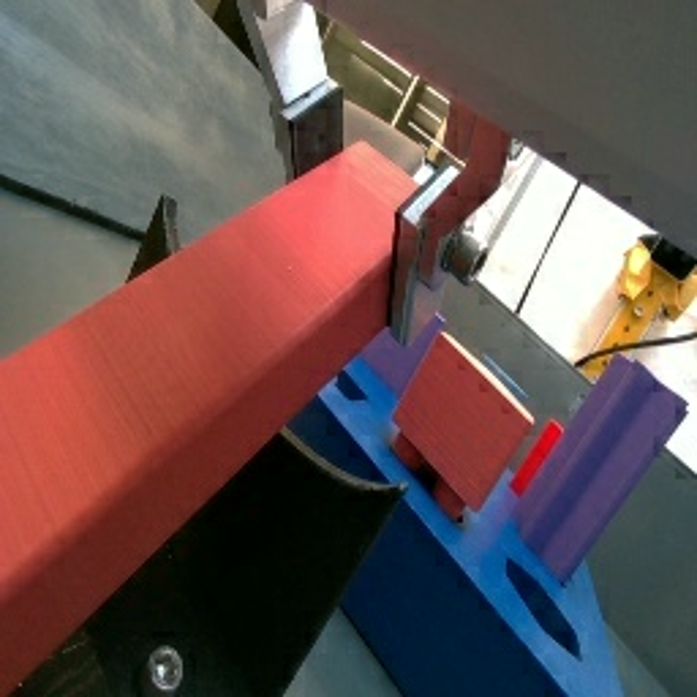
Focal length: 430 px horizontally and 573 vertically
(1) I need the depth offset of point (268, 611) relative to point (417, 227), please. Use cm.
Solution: 2.2 cm.
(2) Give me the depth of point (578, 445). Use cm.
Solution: 24.3 cm.
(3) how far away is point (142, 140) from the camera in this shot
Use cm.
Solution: 34.4 cm.
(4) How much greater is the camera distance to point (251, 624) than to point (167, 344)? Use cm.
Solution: 3.3 cm.
